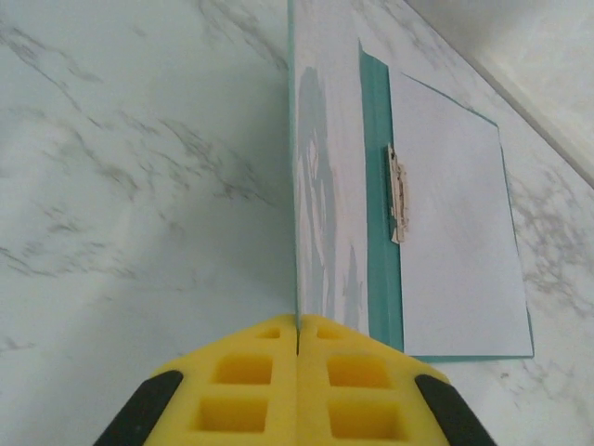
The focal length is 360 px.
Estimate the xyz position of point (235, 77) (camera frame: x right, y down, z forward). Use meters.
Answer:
(-0.048, -0.113, 0.285)

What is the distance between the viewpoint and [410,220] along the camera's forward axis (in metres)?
0.354

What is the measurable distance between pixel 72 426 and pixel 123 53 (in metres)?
0.224

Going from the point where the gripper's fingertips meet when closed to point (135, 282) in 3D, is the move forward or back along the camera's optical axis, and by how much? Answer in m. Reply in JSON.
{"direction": "forward", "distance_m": 0.116}

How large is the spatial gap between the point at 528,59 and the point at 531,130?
4.53 inches

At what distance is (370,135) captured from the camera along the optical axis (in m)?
0.353

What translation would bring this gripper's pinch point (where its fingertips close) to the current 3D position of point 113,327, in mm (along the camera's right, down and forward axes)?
(-102, 29, 104)

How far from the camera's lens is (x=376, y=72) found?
1.261 ft

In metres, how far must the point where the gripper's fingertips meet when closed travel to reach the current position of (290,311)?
0.169

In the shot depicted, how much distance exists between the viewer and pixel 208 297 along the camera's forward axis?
232mm

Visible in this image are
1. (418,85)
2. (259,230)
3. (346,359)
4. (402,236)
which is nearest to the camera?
(346,359)

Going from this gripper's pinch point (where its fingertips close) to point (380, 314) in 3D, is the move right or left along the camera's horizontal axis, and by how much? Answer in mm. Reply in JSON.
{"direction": "right", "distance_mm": 70}

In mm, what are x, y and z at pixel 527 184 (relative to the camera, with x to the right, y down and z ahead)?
(330, -53, 513)

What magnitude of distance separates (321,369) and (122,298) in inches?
6.87

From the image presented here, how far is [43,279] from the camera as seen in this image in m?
0.188

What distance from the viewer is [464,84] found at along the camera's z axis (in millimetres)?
485

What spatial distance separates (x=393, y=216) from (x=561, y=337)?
0.316 meters

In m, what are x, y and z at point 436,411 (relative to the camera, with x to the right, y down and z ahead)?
(0.021, 0.028, 0.054)

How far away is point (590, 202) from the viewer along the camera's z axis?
0.627 metres

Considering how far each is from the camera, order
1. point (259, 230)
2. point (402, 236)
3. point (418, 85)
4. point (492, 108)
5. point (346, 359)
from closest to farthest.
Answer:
point (346, 359) < point (259, 230) < point (402, 236) < point (418, 85) < point (492, 108)

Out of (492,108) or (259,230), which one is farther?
(492,108)

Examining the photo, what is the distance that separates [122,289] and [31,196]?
70mm

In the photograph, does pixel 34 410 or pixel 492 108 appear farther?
pixel 492 108

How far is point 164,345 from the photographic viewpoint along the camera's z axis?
211 millimetres

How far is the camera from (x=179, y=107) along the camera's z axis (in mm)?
254

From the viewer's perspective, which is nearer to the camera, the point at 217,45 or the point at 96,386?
the point at 96,386

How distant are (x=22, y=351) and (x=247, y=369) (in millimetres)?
167
